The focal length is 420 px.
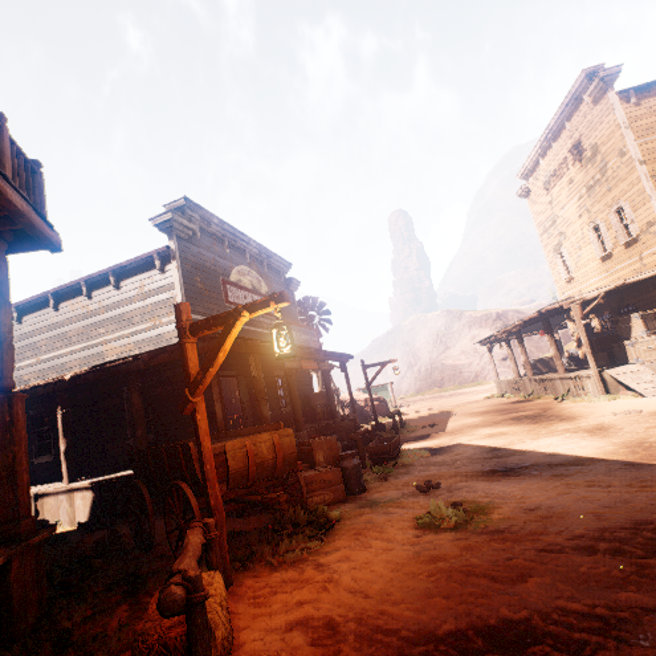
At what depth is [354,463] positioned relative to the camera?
27.4ft

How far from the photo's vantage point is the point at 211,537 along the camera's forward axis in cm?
412

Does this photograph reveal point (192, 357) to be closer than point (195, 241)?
Yes

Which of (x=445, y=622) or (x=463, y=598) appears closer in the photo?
(x=445, y=622)

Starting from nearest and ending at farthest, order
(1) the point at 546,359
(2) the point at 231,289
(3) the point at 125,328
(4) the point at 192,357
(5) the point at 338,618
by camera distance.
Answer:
1. (5) the point at 338,618
2. (4) the point at 192,357
3. (3) the point at 125,328
4. (2) the point at 231,289
5. (1) the point at 546,359

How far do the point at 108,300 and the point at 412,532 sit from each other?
11518mm

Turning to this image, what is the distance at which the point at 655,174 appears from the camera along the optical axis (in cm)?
1679

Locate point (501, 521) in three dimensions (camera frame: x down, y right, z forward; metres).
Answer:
(2.36, 2.08, 5.45)

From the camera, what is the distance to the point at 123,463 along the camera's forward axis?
12.2m

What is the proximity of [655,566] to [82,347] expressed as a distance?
14181 mm

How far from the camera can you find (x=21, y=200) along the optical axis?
4655 mm

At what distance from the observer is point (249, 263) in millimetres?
17509

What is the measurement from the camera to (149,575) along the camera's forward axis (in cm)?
565

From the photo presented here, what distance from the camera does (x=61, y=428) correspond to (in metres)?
10.7

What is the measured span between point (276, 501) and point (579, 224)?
22.2 m

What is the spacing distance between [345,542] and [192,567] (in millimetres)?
3239

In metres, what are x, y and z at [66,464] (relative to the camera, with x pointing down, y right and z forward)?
(3.54, -6.80, 10.51)

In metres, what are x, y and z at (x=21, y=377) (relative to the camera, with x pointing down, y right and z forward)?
(1.69, -10.58, 13.77)

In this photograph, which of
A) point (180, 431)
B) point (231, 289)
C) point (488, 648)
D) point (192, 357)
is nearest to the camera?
point (488, 648)

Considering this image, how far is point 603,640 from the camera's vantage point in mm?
2963

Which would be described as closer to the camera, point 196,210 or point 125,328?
point 125,328

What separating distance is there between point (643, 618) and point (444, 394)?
47.3 metres

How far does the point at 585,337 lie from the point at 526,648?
1541 centimetres
